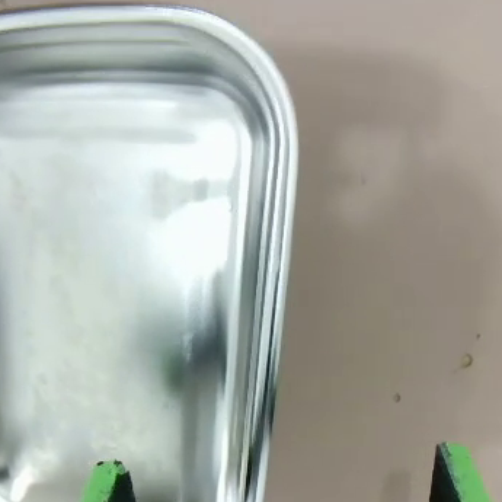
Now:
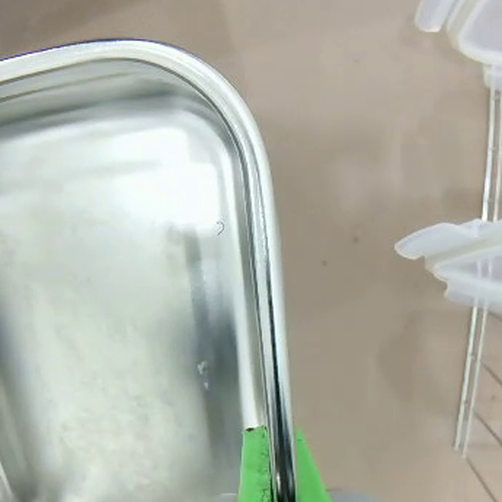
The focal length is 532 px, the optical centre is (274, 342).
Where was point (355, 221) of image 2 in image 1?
[477, 327]
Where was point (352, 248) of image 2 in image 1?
[459, 376]
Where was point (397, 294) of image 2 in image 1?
out of view
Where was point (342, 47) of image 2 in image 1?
out of view
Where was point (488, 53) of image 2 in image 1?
out of view
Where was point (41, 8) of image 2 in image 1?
out of view
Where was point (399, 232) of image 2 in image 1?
out of view
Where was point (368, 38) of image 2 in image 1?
out of view
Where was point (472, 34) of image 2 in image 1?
out of view
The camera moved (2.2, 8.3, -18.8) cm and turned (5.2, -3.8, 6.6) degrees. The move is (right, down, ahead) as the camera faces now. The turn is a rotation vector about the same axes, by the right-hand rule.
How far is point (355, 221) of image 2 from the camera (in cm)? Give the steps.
Same point in image 1: (477, 327)
Lens distortion: too large to triangulate
Depth ≈ 34.9 cm
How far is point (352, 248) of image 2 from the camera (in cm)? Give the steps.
Same point in image 1: (459, 376)
Lens distortion: too large to triangulate
Depth ≈ 35.4 cm
